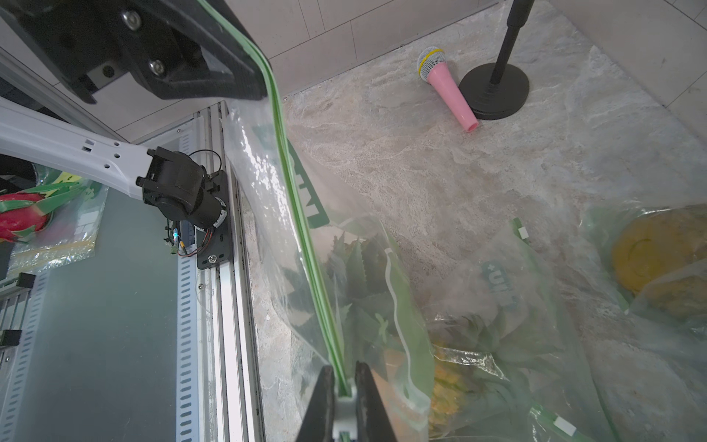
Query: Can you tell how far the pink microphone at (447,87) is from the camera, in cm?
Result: 45.3 cm
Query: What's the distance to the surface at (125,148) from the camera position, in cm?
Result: 34.5 cm
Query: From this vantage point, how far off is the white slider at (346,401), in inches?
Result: 3.0 in
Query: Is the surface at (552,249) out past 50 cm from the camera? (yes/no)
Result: no
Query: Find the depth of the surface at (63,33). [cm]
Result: 12.7 cm
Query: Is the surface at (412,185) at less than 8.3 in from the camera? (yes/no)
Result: no
